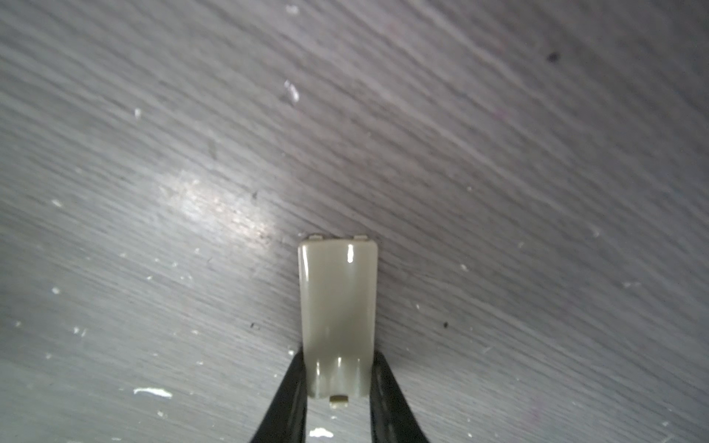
Is the small beige battery cover near 336,262's width under 10mm? (yes/no)
no
camera to the small beige battery cover near 336,262 distance pls
(Unit: mm) Roughly is fine.
75mm
